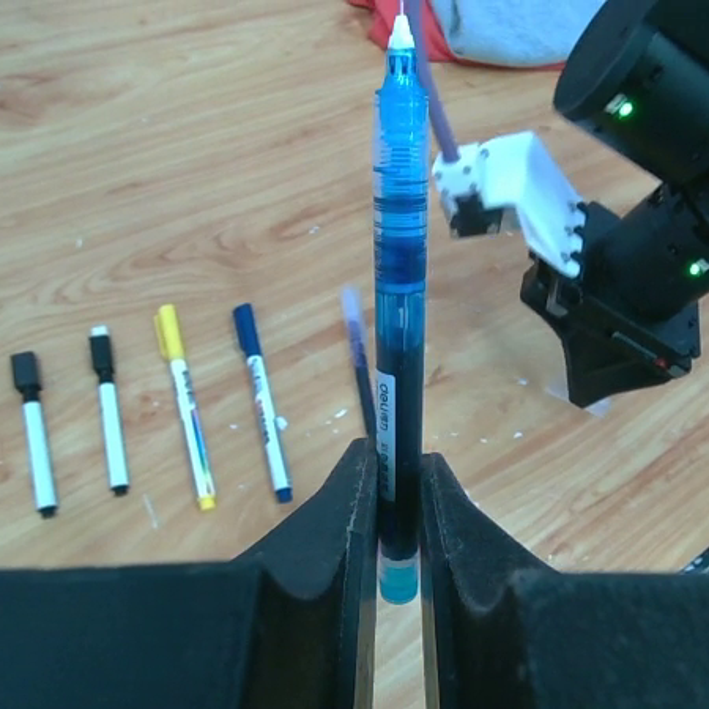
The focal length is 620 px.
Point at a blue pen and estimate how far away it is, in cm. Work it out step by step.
Location: (244, 323)
Opposite edges: (241, 306), (284, 502)
Span in pixels = sqrt((284 - 241)**2 + (502 - 306)**2) = 201 px
Physical span ~ 13.7 cm
Distance = focal length * physical span / span in pixels = 620 * 13.7 / 201 = 42.3 cm
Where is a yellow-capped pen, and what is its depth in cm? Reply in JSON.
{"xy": [167, 330], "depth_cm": 40.2}
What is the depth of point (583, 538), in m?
0.413
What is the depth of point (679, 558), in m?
0.422
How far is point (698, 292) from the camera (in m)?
0.292
